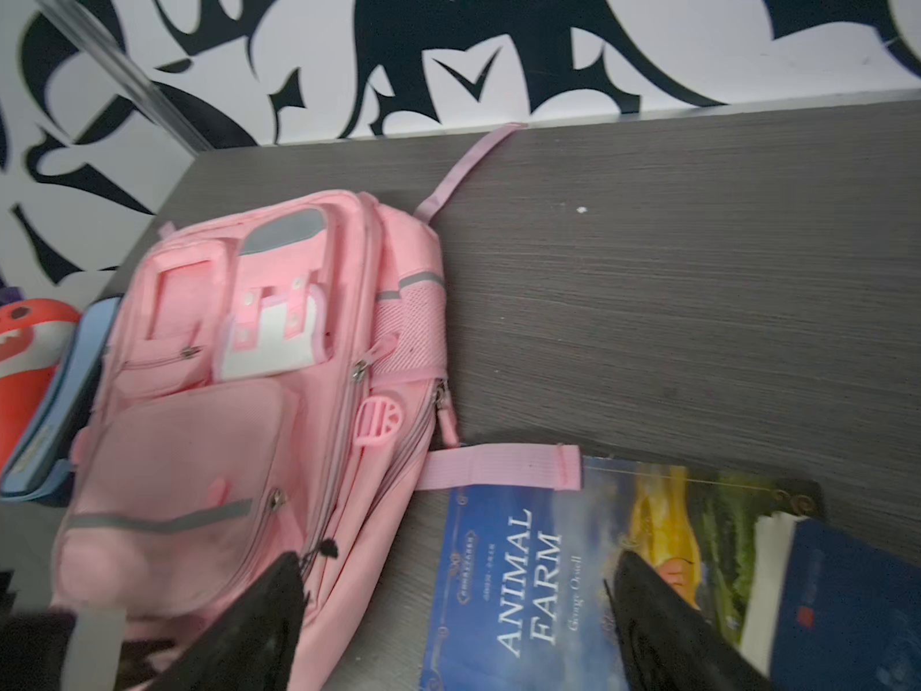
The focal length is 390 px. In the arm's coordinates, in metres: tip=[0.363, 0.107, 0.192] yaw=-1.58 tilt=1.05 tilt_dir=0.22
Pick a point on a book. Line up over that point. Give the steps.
Book: pixel (532, 548)
Where the gripper would land: (560, 587)
Gap right in the picture ~ -0.015 m
Gap up in the picture ~ 0.020 m
Picture right, in the arm's axes = (cos(yaw), sin(yaw)) = (cos(-1.58), sin(-1.58)) = (-0.009, -1.000)
Picture up, in the arm's axes = (-sin(yaw), cos(yaw)) = (1.000, -0.009)
Move = gap right * picture right + gap up * picture up = -0.015 * (-0.009, -1.000) + 0.020 * (1.000, -0.009) = (0.020, 0.015) m
Target = tip + move = (0.363, 0.107) + (0.020, 0.015) = (0.383, 0.122) m
Distance to move = sqrt(0.020**2 + 0.015**2) = 0.025 m
Lined up before the move (within 0.02 m)? 0.025 >= 0.02, so no
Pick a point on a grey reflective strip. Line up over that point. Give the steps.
Grey reflective strip: pixel (424, 274)
Where the gripper would land: (560, 587)
Gap right in the picture ~ -0.071 m
Gap up in the picture ~ 0.197 m
Picture right, in the arm's axes = (cos(yaw), sin(yaw)) = (cos(-1.58), sin(-1.58)) = (-0.009, -1.000)
Picture up, in the arm's axes = (-sin(yaw), cos(yaw)) = (1.000, -0.009)
Move = gap right * picture right + gap up * picture up = -0.071 * (-0.009, -1.000) + 0.197 * (1.000, -0.009) = (0.198, 0.069) m
Target = tip + move = (0.363, 0.107) + (0.198, 0.069) = (0.561, 0.176) m
Distance to move = sqrt(0.198**2 + 0.069**2) = 0.210 m
Lined up before the move (within 0.02 m)? 0.210 >= 0.02, so no
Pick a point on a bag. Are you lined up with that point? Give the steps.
Bag: pixel (251, 444)
Where the gripper would land: (560, 587)
Gap right in the picture ~ -0.191 m
Gap up in the picture ~ 0.081 m
Picture right, in the arm's axes = (cos(yaw), sin(yaw)) = (cos(-1.58), sin(-1.58)) = (-0.009, -1.000)
Picture up, in the arm's axes = (-sin(yaw), cos(yaw)) = (1.000, -0.009)
Move = gap right * picture right + gap up * picture up = -0.191 * (-0.009, -1.000) + 0.081 * (1.000, -0.009) = (0.083, 0.190) m
Target = tip + move = (0.363, 0.107) + (0.083, 0.190) = (0.446, 0.297) m
Distance to move = sqrt(0.083**2 + 0.190**2) = 0.207 m
Lined up (within 0.02 m)? 0.207 >= 0.02, so no
